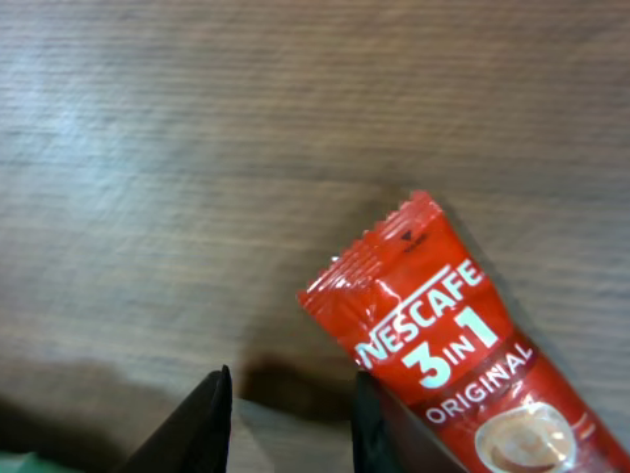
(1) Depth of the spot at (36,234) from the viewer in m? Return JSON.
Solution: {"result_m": 0.102}
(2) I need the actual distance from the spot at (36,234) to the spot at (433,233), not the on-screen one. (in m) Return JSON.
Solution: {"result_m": 0.094}
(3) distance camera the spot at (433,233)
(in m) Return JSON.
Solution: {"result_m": 0.083}
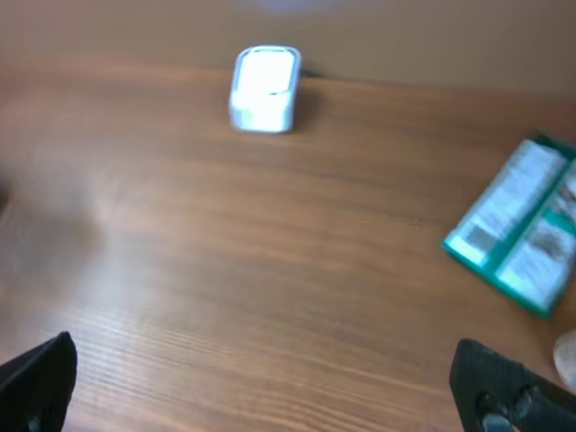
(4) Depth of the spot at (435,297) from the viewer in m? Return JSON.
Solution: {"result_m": 0.506}
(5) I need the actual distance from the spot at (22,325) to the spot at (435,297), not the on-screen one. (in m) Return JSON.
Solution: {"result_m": 0.546}
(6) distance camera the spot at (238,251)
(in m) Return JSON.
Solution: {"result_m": 0.550}
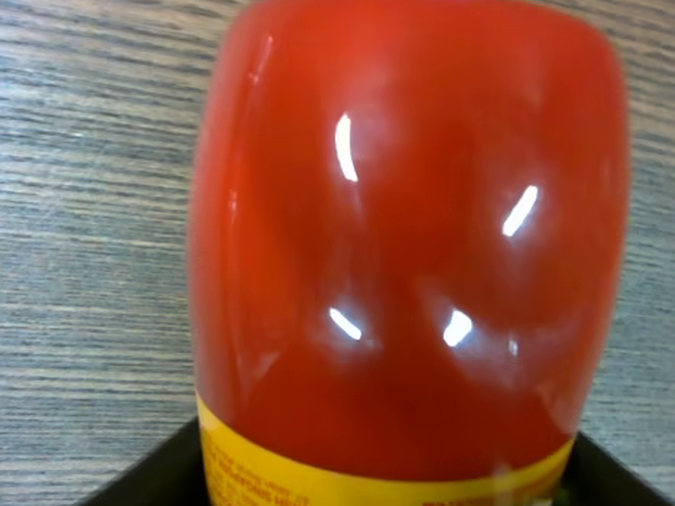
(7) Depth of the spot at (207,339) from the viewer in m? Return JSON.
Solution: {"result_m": 0.095}
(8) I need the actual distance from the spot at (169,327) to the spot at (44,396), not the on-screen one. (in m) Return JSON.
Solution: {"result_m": 0.029}
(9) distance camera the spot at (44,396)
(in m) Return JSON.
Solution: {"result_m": 0.104}
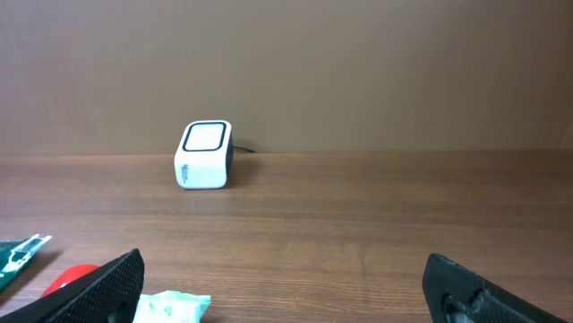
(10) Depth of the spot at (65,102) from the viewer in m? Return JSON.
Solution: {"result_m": 0.626}
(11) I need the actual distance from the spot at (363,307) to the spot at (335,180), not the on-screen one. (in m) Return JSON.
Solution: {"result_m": 0.254}
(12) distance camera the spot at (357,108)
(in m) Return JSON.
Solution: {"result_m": 0.582}
